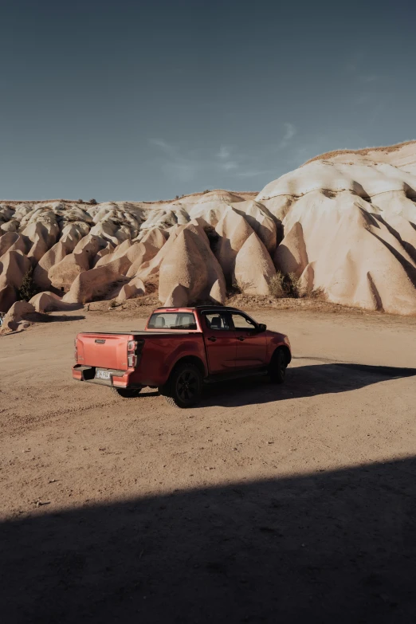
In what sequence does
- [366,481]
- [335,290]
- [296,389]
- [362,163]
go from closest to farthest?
[366,481], [296,389], [335,290], [362,163]

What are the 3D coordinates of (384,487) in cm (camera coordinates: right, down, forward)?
(171, 169, 396)

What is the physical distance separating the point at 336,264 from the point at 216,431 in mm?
20876

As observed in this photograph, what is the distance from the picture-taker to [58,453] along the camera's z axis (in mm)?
4910

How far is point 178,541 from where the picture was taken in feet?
10.1

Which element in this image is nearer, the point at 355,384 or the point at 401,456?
the point at 401,456

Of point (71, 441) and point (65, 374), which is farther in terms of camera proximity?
point (65, 374)

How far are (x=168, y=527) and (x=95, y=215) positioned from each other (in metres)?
59.8

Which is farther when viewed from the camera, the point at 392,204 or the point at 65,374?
the point at 392,204

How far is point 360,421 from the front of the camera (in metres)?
6.09

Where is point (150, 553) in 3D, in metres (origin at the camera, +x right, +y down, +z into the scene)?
(-0.41, 1.73, 2.94)

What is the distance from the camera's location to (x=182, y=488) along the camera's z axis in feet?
13.0

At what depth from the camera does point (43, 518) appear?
3.44 meters

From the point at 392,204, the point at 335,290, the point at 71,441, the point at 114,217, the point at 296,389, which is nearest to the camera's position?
the point at 71,441

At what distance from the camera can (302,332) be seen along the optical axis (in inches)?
671

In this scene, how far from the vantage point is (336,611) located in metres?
2.38

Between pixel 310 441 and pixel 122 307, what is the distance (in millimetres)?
20107

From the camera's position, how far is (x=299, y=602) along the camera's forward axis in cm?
246

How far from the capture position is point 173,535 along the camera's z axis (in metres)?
3.17

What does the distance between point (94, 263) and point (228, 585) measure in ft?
121

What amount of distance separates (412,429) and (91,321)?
1856 cm

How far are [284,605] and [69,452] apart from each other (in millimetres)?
3271

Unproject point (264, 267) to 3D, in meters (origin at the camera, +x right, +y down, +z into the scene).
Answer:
(3.50, -2.78, 25.50)
